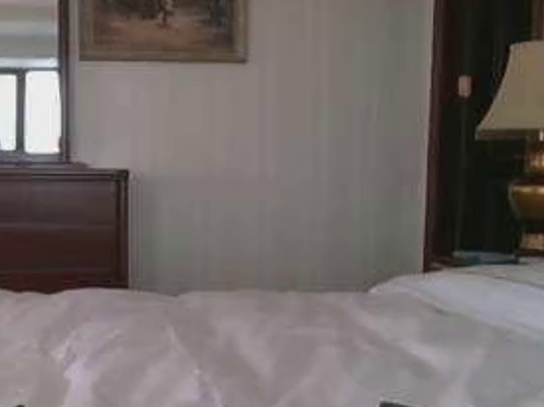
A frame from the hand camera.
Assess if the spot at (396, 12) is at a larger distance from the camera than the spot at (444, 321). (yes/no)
yes
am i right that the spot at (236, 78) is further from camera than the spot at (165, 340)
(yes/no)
yes
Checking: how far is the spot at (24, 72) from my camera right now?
Somewhere near 11.5 ft.
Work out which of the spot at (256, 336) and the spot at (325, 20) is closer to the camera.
I'd say the spot at (256, 336).
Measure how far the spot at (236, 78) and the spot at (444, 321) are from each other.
They're about 8.4 ft apart.
